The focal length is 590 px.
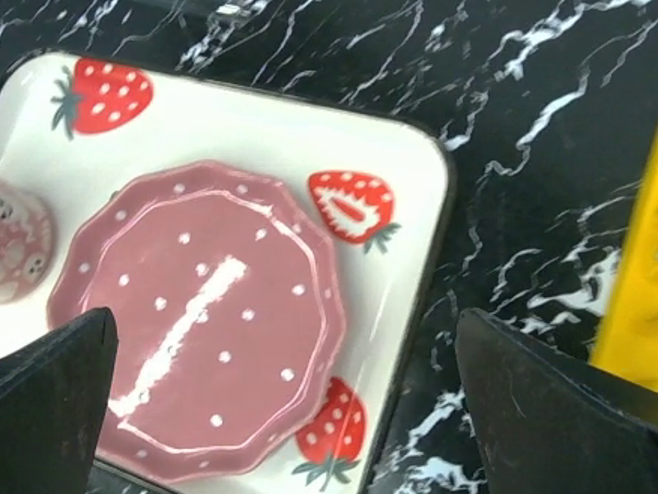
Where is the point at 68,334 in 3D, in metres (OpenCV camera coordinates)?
(-0.054, 0.018, 0.119)

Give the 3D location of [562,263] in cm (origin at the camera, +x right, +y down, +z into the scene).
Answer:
(13.7, 1.0, 35.4)

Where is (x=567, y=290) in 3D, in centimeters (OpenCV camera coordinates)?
(13.8, 2.5, 35.0)

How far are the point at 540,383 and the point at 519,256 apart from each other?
0.27m

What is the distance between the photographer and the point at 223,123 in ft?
1.33

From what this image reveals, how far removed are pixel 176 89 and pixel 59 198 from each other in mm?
117

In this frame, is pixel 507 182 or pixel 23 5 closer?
pixel 507 182

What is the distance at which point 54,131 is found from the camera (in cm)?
43.1

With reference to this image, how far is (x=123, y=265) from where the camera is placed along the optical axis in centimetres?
38.5

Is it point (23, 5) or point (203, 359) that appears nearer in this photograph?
point (203, 359)

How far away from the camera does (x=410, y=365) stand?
1.164 feet

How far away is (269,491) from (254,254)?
0.470 ft

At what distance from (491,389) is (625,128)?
0.30 metres

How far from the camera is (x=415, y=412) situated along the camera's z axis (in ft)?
1.14

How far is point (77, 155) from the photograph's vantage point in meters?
0.42

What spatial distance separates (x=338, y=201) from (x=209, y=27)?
0.17 metres

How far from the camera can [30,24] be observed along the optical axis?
462 mm

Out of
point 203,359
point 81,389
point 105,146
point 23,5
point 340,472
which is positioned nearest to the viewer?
point 81,389

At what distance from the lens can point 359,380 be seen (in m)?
0.35

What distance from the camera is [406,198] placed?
1.217ft

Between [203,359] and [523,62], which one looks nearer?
[203,359]

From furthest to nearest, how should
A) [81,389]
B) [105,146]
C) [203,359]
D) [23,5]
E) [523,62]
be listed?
[23,5] > [105,146] > [523,62] > [203,359] > [81,389]

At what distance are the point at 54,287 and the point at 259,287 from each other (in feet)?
0.45
